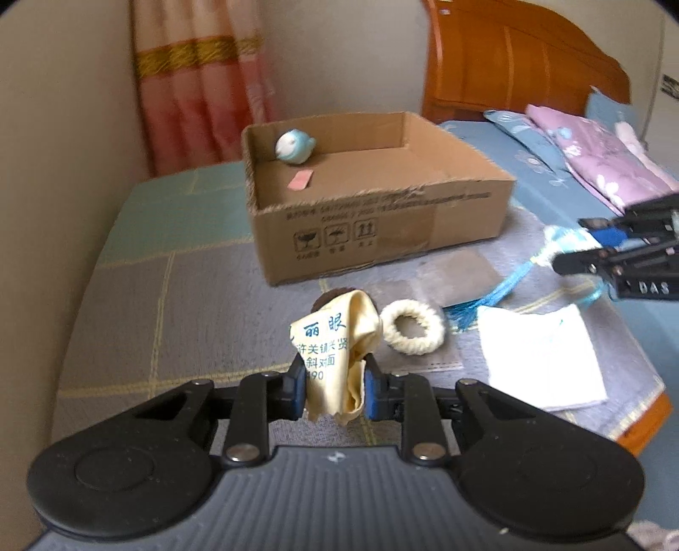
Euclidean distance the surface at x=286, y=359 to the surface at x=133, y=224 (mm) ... 289
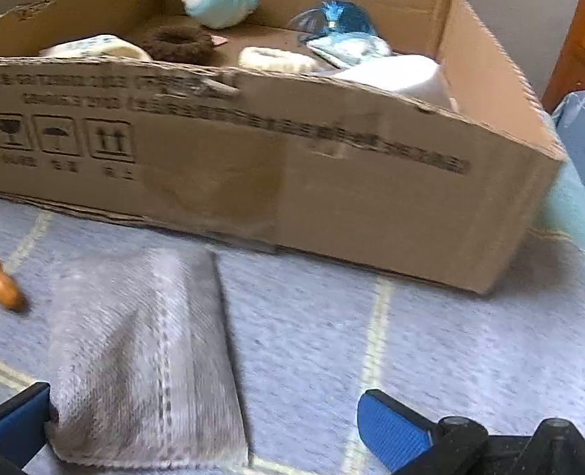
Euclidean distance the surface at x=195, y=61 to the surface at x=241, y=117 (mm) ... 155
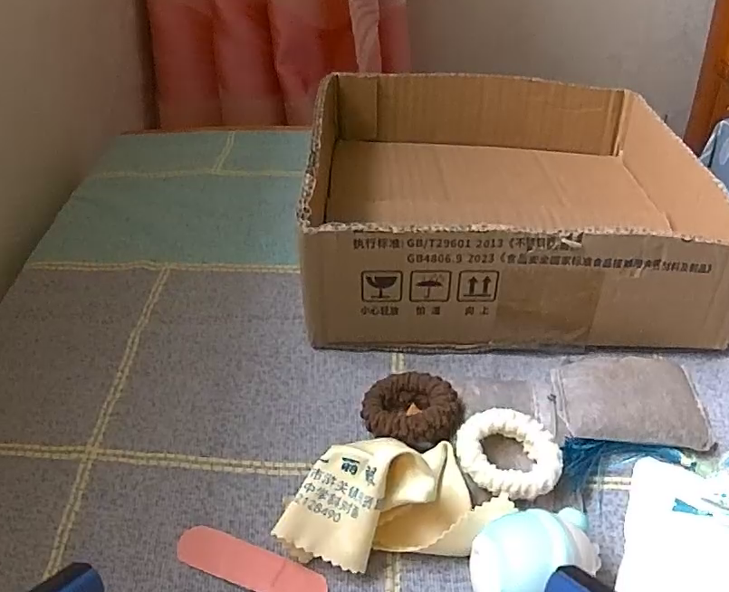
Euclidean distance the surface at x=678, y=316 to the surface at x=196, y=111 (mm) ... 660
